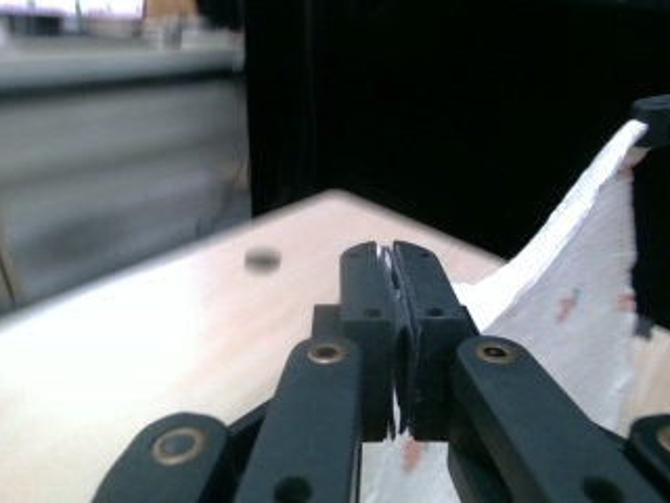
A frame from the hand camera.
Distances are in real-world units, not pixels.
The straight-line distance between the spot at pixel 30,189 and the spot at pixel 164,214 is 0.45m.
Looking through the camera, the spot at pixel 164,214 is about 1.72m away.
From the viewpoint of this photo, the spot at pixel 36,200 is 1.38m away.
